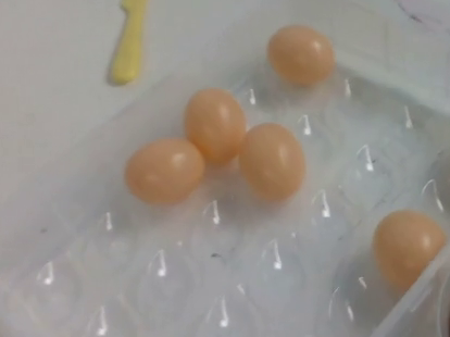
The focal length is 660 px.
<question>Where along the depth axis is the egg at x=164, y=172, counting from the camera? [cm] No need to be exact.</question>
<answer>42 centimeters.</answer>
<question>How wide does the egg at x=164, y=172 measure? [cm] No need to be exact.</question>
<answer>Around 5 centimeters, I'd say.</answer>
